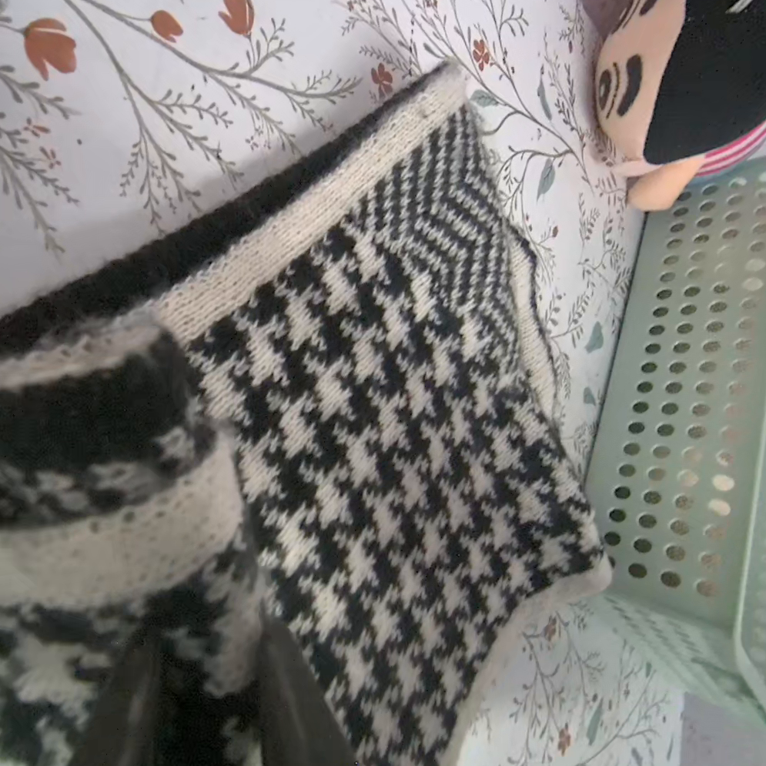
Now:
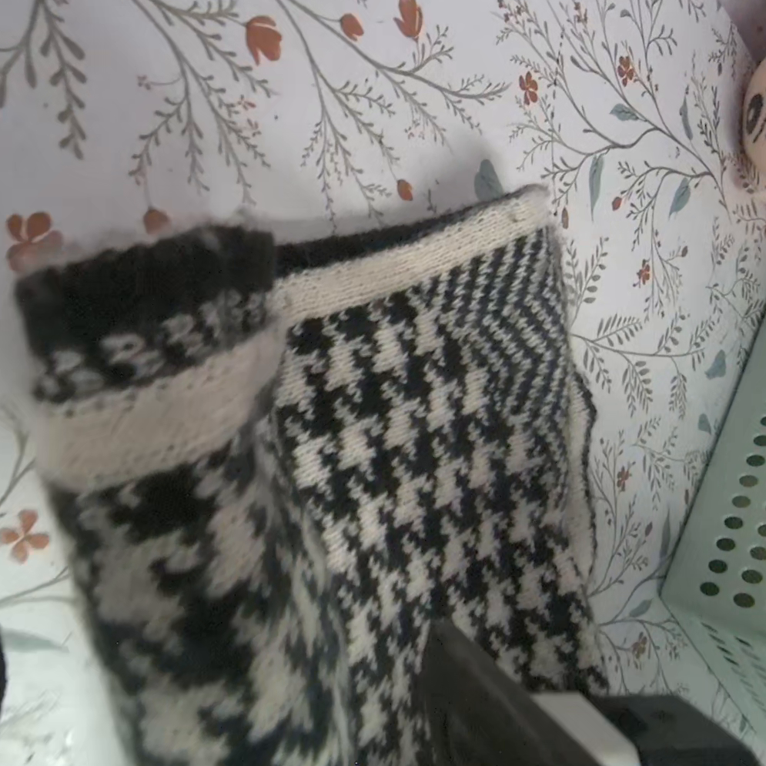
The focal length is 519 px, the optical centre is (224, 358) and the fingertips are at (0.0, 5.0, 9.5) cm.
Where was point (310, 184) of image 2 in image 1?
[135, 216]
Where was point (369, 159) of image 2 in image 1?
[206, 179]
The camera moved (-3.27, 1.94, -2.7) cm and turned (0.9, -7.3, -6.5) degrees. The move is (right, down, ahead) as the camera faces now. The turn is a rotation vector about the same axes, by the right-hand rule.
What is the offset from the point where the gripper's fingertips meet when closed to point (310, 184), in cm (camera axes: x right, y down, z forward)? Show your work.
Match in image 1: (135, 216)
Lens distortion: small
With the camera's turn undone = (135, 216) rotated by (-0.9, 7.3, 6.5) degrees = (218, 221)
Parallax in x = 218 − 310 = -92 px
Pixels from centre = 218 − 224 = -6 px
Depth = (focal length × move right − pixels from centre × move ahead) / parallax = (519 × (-3.27) − (-6) × (-2.7)) / (-92) = (-1697.13 − 16.2) / (-92) = -1713.33 / (-92) = 18.6 cm
Right of the camera ≈ 3.1 cm
Down from the camera ≈ -5.9 cm
Offset = (right, down, depth) − fingertips = (3.1, -5.9, 18.6) − (0.0, 5.0, 9.5) = (3.1, -10.9, 9.1) cm
Between the fingers? no
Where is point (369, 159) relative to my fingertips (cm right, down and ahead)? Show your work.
Match in image 1: (206, 179)
Lens distortion: small
With the camera's turn undone = (206, 179) rotated by (-0.9, 7.3, 6.5) degrees = (292, 190)
Parallax in x = 292 − 369 = -77 px
Pixels from centre = 292 − 224 = 68 px
Depth = (focal length × move right − pixels from centre × move ahead) / parallax = (519 × (-3.27) − 68 × (-2.7)) / (-77) = (-1697.13 − (-183.6)) / (-77) = -1513.53 / (-77) = 19.7 cm
Right of the camera ≈ 5.5 cm
Down from the camera ≈ -7.1 cm
Offset = (right, down, depth) − fingertips = (5.5, -7.1, 19.7) − (0.0, 5.0, 9.5) = (5.5, -12.1, 10.2) cm
Between the fingers? no
